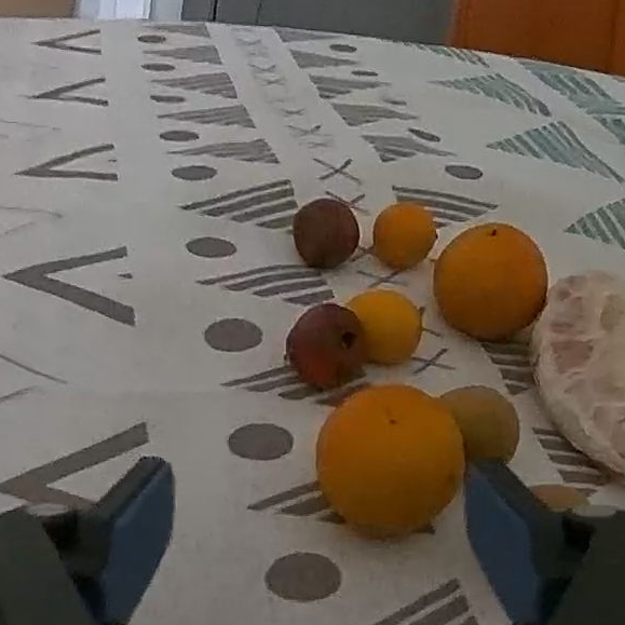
Pushing the small orange fruit at [491, 276] leftward: does that bring it nearer the image centre? Yes
Say someone nudges the small orange fruit at [491, 276] straight toward the middle of the picture. Would it slide left or right? Left
